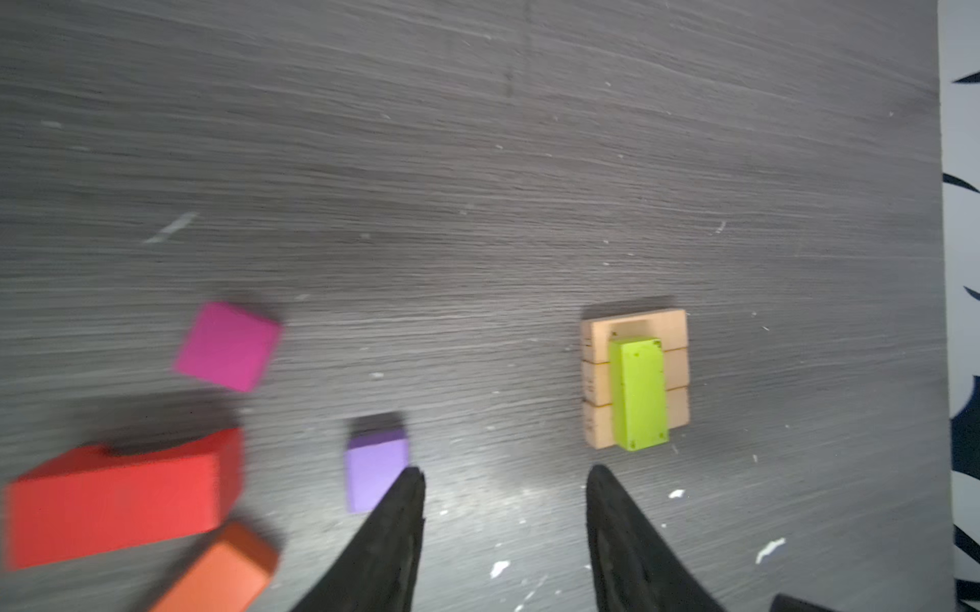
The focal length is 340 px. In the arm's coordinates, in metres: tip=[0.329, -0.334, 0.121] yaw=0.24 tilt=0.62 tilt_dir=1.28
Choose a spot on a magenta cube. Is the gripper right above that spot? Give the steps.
Magenta cube: at (229, 345)
Going straight down, the gripper lands at: (435, 398)
Gap right in the picture ≈ -0.093 m
Gap up in the picture ≈ 0.032 m
Picture right, in the arm's axes = (cos(yaw), sin(yaw)) = (cos(0.24), sin(0.24)) = (0.971, 0.238)
Picture up, in the arm's axes = (-sin(yaw), cos(yaw)) = (-0.238, 0.971)
Move = gap right × picture right + gap up × picture up = -0.093 × (0.971, 0.238) + 0.032 × (-0.238, 0.971) = (-0.098, 0.009) m
Goal = tip + move = (0.329, -0.334) + (-0.098, 0.009) = (0.231, -0.325) m
Distance to move = √((-0.098)² + 0.009²) = 0.098 m
Lined up (within 0.02 m)? 0.098 ≥ 0.02, so no
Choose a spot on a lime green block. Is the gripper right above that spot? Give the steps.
Lime green block: at (638, 383)
Going straight down, the gripper lands at: (435, 398)
Gap right in the picture ≈ 0.116 m
Gap up in the picture ≈ 0.004 m
Picture right, in the arm's axes = (cos(yaw), sin(yaw)) = (cos(0.24), sin(0.24)) = (0.971, 0.238)
Picture up, in the arm's axes = (-sin(yaw), cos(yaw)) = (-0.238, 0.971)
Move = gap right × picture right + gap up × picture up = 0.116 × (0.971, 0.238) + 0.004 × (-0.238, 0.971) = (0.112, 0.031) m
Goal = tip + move = (0.329, -0.334) + (0.112, 0.031) = (0.441, -0.303) m
Distance to move = √(0.112² + 0.031²) = 0.116 m
Lined up (within 0.02 m)? 0.116 ≥ 0.02, so no
